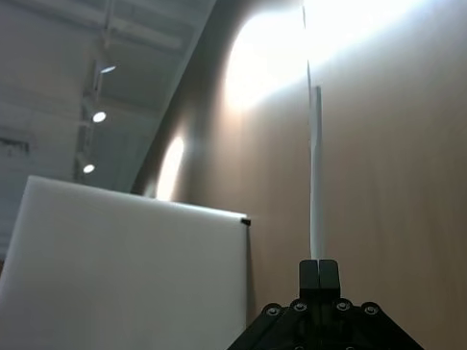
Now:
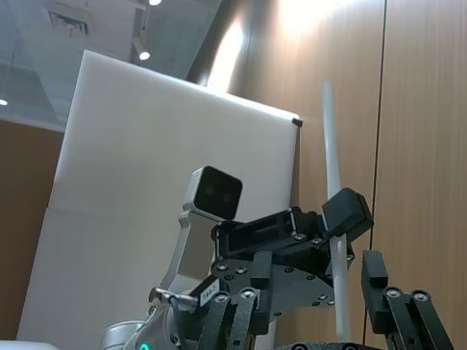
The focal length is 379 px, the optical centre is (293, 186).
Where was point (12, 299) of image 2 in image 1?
out of view
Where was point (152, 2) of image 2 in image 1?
[96, 119]
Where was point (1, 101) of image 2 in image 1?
out of view
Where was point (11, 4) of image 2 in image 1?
out of view
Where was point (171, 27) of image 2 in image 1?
[116, 139]
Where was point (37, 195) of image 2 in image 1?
out of view
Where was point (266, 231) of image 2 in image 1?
moved
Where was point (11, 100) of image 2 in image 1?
out of view
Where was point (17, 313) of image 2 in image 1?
out of view
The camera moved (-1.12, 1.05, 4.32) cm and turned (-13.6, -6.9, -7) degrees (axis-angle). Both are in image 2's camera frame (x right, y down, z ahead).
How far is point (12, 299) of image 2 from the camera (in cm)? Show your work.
Match in image 1: out of view, so can't triangulate
Depth ≈ 74.8 cm
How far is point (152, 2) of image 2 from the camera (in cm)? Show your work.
Match in image 1: (96, 119)
Lens distortion: small
Corrected for the turn = (96, 119) rotated by (13.6, 6.9, 7) degrees = (153, 5)
Disparity in y = 5 − 2 = 3 px, too small to triangulate
Depth ≈ 358.6 cm
